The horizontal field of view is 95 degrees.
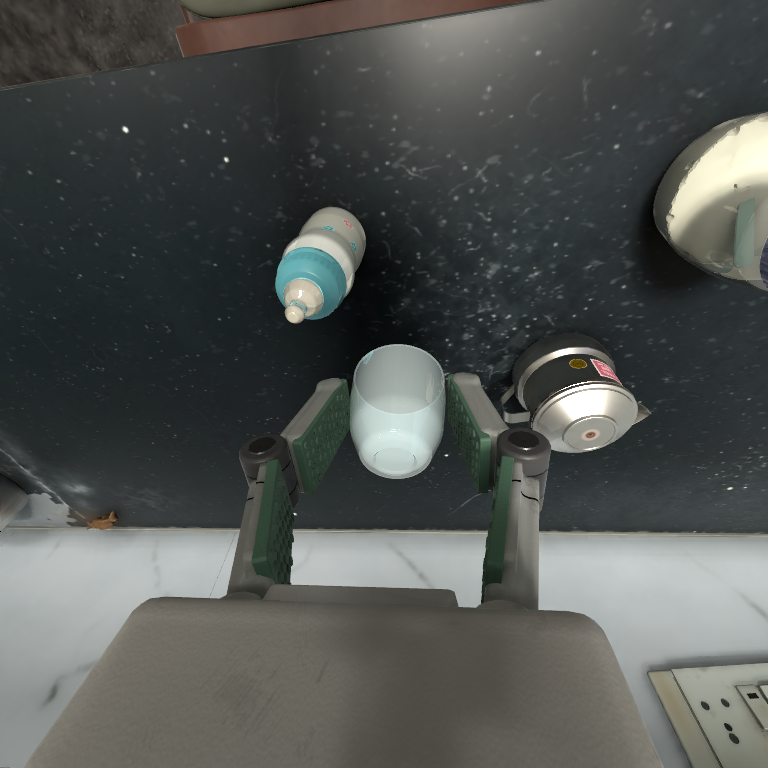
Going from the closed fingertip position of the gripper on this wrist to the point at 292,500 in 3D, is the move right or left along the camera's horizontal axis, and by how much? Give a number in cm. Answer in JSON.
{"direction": "left", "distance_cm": 3.9}

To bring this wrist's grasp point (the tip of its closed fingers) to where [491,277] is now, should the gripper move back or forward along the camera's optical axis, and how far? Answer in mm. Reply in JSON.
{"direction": "forward", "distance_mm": 150}

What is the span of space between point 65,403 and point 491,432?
55.3 centimetres

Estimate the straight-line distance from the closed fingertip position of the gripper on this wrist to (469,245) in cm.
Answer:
19.6

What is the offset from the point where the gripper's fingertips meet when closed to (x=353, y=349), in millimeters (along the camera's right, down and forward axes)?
(-38, -47, 208)

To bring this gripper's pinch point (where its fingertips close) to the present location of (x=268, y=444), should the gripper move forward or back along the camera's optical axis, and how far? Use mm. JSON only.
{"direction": "back", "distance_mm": 38}

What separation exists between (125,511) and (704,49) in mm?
870

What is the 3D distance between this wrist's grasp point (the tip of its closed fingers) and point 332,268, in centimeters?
10.4

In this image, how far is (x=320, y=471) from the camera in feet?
0.45

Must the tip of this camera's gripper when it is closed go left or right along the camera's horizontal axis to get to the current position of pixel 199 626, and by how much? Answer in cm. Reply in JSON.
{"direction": "left", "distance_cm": 3.5}

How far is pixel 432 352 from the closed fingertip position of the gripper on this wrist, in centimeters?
21.3

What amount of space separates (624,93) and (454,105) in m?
0.11

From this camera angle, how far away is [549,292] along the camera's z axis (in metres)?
0.31

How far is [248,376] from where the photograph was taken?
0.40 m

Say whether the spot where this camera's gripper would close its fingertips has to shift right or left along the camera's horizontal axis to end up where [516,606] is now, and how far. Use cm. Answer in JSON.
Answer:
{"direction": "right", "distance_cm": 1.9}

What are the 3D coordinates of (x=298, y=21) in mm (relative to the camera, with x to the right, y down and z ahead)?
(-85, -362, 352)

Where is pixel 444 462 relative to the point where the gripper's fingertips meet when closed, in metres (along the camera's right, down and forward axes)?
(0.075, 0.094, 0.314)

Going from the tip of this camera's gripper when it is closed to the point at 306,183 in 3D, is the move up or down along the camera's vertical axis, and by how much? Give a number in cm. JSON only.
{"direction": "up", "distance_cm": 16.6}

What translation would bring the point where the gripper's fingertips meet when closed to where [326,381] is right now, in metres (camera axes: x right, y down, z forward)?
(-0.032, -0.013, 0.002)

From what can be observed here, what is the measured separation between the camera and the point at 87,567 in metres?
0.60
